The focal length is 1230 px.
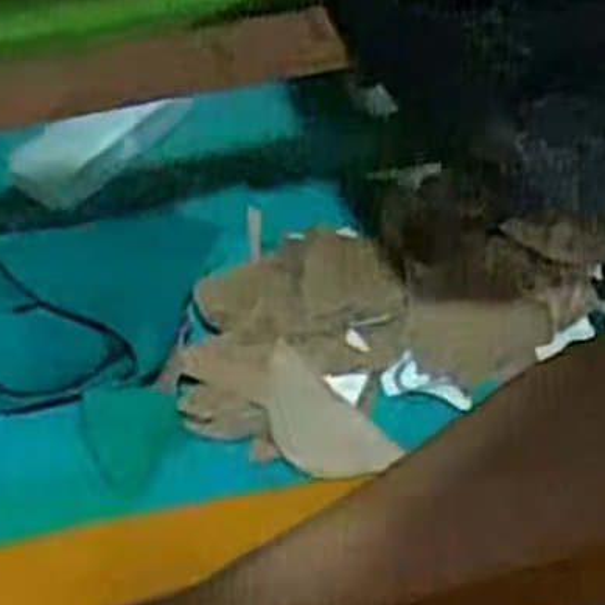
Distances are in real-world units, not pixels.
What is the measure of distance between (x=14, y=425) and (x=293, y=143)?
0.29m

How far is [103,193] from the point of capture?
3.277ft

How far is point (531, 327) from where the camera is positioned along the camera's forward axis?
0.84 metres

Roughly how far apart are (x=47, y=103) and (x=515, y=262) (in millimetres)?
337

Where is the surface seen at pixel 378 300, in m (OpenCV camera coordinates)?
(0.053, -0.001, 0.863)

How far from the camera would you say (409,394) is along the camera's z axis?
82.6 centimetres

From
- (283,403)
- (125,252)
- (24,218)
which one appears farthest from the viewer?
(24,218)

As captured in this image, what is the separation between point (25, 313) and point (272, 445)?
198 mm

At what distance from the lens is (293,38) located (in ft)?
2.25

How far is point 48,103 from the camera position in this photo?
0.72m

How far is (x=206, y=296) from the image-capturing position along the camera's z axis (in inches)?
34.02

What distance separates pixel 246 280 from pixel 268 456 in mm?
140

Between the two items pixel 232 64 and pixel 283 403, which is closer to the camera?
pixel 232 64

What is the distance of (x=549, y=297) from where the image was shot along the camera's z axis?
2.770 ft

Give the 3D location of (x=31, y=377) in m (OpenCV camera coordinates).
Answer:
(-0.178, 0.048, 0.847)

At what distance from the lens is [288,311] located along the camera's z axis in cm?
85.3

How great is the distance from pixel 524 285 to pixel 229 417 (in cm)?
22.3

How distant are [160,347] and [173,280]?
0.05 meters

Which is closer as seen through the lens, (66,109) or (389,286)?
(66,109)

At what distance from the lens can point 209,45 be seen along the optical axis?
0.69m

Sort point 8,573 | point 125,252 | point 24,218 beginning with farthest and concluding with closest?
1. point 24,218
2. point 125,252
3. point 8,573

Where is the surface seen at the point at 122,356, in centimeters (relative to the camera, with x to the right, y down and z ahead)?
(-12.0, 3.5, 84.9)

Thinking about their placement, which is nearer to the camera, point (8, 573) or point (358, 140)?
point (8, 573)
